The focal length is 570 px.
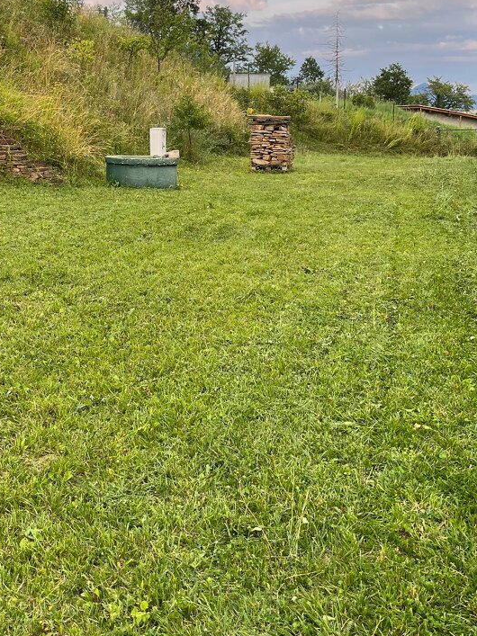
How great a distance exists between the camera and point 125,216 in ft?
20.3

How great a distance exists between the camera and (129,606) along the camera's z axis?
1.62 m

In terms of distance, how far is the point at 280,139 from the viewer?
11.1m

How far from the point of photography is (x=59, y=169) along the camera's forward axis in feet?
26.9

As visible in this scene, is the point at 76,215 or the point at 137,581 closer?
the point at 137,581

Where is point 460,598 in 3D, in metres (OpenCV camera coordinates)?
(0.58, 0.74, 1.71)

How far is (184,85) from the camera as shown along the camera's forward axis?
14889 millimetres

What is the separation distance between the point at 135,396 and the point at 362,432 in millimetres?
981

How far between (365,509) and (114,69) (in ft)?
43.7

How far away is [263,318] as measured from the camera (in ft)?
11.7

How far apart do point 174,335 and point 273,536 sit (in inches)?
61.6

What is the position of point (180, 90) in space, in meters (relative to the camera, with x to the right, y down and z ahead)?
(-1.53, -6.06, 14.42)

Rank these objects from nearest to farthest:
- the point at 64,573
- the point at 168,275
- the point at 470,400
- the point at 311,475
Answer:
1. the point at 64,573
2. the point at 311,475
3. the point at 470,400
4. the point at 168,275

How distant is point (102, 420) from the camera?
95.1 inches

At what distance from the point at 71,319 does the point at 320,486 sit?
74.7 inches

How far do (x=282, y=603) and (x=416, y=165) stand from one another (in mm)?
13699

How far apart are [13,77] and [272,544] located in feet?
32.1

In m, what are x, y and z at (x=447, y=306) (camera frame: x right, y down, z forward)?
(1.34, -0.10, 3.88)

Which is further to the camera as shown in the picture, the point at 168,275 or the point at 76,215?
the point at 76,215

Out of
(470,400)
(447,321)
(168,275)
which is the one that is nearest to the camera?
(470,400)

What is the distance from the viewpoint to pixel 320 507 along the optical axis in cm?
202

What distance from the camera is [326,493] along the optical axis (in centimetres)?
209

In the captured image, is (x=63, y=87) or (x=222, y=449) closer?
(x=222, y=449)
